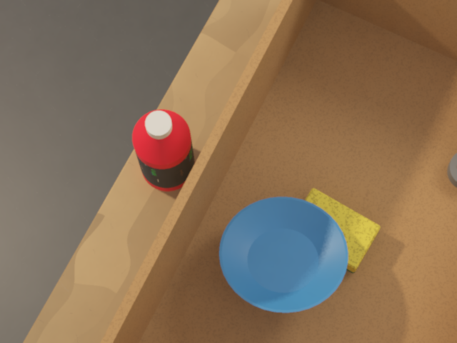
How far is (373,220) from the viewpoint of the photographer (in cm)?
140.7

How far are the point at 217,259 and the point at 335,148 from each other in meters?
0.209

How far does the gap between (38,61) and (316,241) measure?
1130 mm

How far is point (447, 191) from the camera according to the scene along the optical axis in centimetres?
141.7

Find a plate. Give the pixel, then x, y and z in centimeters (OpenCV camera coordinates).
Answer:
(283, 254), at (6.7, 10.0, 135.3)

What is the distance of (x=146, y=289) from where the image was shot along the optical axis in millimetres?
1252

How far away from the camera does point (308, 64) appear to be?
4.821 feet

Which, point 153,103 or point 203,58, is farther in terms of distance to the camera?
point 153,103

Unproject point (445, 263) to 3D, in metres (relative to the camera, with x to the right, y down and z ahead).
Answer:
(0.268, 0.113, 1.390)

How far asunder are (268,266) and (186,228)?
111mm

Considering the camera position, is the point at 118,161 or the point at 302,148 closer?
the point at 302,148

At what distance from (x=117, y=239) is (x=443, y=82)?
0.466 meters

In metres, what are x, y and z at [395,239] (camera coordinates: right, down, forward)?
(0.208, 0.084, 1.400)

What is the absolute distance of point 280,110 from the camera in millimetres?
1452

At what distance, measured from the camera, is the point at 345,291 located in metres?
1.382

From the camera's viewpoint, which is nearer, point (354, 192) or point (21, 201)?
point (354, 192)

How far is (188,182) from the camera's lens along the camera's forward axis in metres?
1.252

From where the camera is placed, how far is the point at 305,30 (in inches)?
58.41
